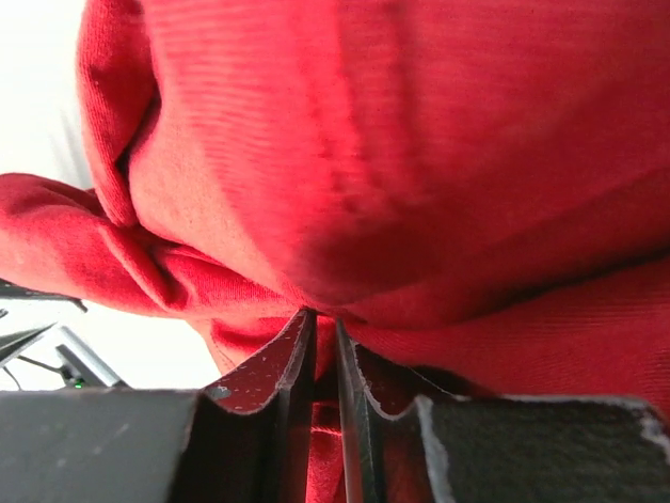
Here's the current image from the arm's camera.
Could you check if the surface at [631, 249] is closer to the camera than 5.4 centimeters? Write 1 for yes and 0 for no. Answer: 0
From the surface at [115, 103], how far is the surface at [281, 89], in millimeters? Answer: 54 millimeters
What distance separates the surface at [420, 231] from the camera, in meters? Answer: 0.101 meters
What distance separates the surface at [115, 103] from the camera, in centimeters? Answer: 11.8 centimeters
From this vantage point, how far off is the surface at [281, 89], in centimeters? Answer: 9.7 centimeters
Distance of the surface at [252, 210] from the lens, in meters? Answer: 0.115 meters
